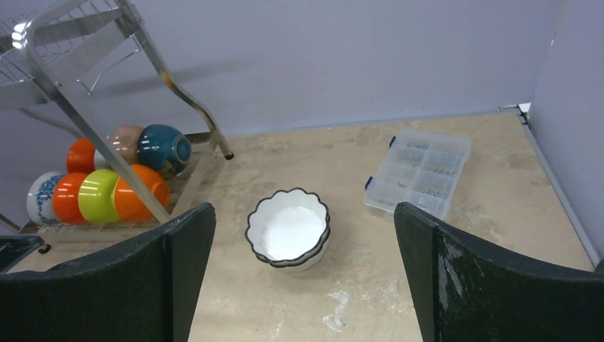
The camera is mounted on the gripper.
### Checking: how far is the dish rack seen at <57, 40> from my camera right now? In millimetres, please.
Approximately 574 millimetres.

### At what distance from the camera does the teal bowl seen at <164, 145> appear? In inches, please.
Approximately 25.0 inches.

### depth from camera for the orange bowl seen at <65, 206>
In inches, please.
Approximately 23.4 inches.

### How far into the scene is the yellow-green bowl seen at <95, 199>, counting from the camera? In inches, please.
Approximately 22.6 inches.

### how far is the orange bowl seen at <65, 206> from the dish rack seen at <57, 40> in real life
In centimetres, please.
Approximately 31.4 centimetres.

